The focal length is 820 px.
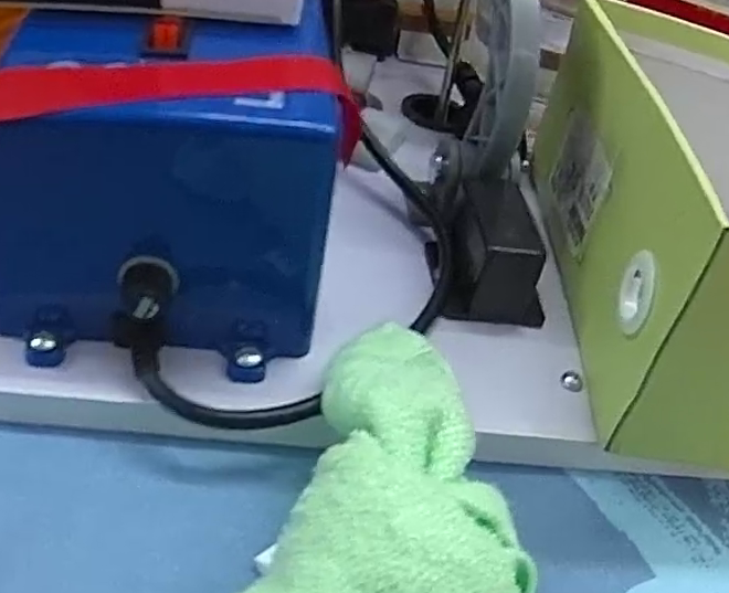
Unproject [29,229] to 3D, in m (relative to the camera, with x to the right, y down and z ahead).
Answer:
(-0.090, -0.020, 0.210)

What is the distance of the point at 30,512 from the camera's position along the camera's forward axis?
21.0 centimetres

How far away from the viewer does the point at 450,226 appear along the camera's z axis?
29.4 centimetres

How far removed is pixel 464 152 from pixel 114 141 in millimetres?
148

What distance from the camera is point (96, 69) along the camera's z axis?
20.6 cm

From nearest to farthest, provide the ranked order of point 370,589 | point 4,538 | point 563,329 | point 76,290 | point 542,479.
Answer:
point 370,589 → point 4,538 → point 76,290 → point 542,479 → point 563,329

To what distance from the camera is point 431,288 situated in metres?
0.290

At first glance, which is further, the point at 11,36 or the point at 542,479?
the point at 542,479

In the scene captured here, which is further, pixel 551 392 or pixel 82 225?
pixel 551 392

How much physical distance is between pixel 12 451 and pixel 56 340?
3.6cm

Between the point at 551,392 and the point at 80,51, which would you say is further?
the point at 551,392

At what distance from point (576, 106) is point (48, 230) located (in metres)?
0.203

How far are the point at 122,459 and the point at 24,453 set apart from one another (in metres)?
0.029

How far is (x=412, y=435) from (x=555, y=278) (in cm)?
13.2

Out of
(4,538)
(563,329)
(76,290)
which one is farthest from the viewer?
(563,329)

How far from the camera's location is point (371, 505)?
17.5 cm

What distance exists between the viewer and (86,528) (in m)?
0.211

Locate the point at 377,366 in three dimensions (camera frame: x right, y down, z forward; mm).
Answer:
(3, 18, 220)

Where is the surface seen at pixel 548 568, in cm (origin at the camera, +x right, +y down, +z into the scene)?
(5.7, 7.8, 23.2)

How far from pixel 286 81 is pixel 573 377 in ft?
0.442

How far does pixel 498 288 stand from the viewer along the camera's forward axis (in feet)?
0.895

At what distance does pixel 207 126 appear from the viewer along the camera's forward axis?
0.199 meters

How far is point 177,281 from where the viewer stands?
0.749ft
